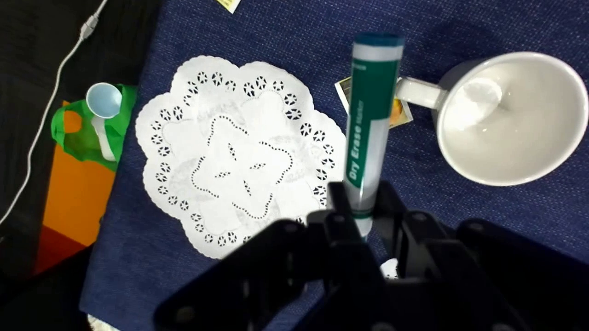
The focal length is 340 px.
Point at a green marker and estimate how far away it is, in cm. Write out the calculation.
Pixel: (373, 100)
Opposite edges: (346, 130), (387, 137)
Span in the image = sqrt((387 - 346)**2 + (137 - 130)**2) = 42 px
Real span ~ 1.7 cm
Distance from the camera = focal length * real span / span in the image = 340 * 1.7 / 42 = 13.8 cm
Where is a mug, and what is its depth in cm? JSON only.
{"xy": [511, 133], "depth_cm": 27.9}
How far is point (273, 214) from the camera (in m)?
0.398
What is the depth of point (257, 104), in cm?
35.2
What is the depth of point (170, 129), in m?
0.375
